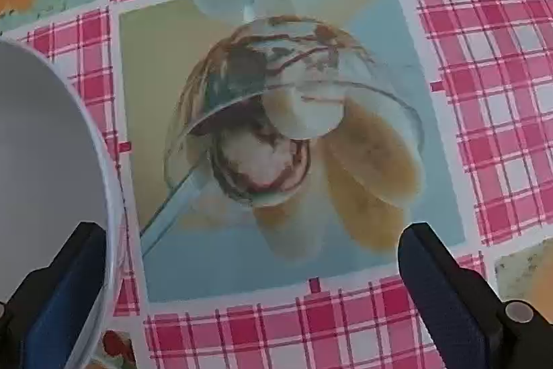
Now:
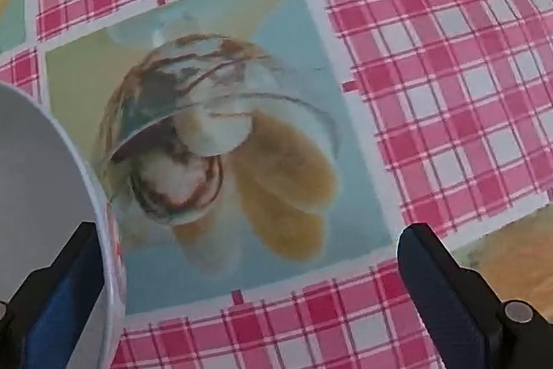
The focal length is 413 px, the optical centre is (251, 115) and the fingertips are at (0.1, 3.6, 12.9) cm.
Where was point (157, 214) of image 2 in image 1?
[237, 194]
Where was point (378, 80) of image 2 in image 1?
[462, 84]
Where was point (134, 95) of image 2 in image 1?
[220, 68]
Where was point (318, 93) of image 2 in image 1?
[408, 89]
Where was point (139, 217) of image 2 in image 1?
[217, 196]
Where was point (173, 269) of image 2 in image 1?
[250, 253]
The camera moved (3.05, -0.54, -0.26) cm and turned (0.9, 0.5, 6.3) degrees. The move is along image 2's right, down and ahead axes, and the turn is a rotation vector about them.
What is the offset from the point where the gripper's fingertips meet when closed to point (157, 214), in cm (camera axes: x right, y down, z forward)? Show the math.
Match in image 1: (237, 194)
Lens distortion: small
With the camera's turn undone = (237, 194) rotated by (-0.9, -0.5, -6.3) degrees = (242, 202)
Disparity in x = 242 - 157 = 85 px
Pixels from centre = 242 - 251 = -9 px
Depth = (focal length * move right - pixels from centre * move ahead) / disparity = (413 * 3.05 - (-9) * (-0.26)) / 85 = (1259.65 - 2.34) / 85 = 1257.31 / 85 = 14.8 cm
Right of the camera ≈ -3.5 cm
Down from the camera ≈ 3.7 cm
Offset = (right, down, depth) - fingertips = (-3.5, 3.7, 14.8) - (0.1, 3.6, 12.9) = (-3.6, 0.1, 1.9) cm
Between the fingers? no
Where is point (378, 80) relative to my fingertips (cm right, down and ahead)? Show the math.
Match in image 1: (462, 84)
Lens distortion: too large to triangulate
Depth by eye ≈ 14.4 cm
Right of the camera ≈ 4.6 cm
Down from the camera ≈ -1.3 cm
Offset = (right, down, depth) - fingertips = (4.6, -1.3, 14.4) - (0.1, 3.6, 12.9) = (4.5, -4.9, 1.5) cm
Between the fingers? no
